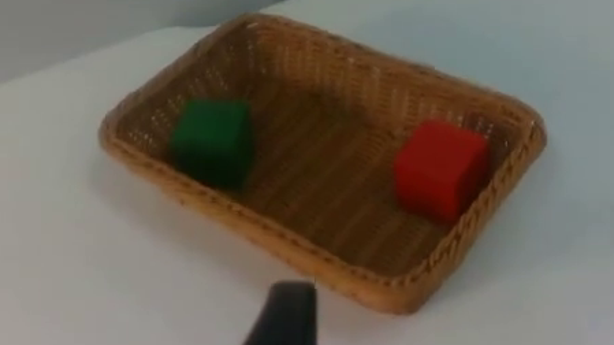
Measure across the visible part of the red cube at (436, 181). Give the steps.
True size ≈ 6.5 cm
Edge pixels: (425, 215), (454, 127)
Apparent size = √((454 − 425)² + (215 − 127)²) = 93 px
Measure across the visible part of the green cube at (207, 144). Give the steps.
True size ≈ 6.5 cm
Edge pixels: (170, 144), (253, 144)
Apparent size = 253 − 170 = 83 px
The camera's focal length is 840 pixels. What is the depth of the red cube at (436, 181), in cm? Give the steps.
Depth = focal length × true size / apparent size = 840 × 6.5 / 93 = 58.7 cm
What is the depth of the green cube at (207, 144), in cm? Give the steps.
Depth = focal length × true size / apparent size = 840 × 6.5 / 83 = 65.8 cm
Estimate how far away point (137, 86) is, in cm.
76.1
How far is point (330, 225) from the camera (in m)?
0.599
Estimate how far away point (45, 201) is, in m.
0.661
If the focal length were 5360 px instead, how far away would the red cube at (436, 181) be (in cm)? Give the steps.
Depth = focal length × true size / apparent size = 5360 × 6.5 / 93 = 374.6 cm
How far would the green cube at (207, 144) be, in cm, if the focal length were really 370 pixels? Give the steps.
Depth = focal length × true size / apparent size = 370 × 6.5 / 83 = 29.0 cm
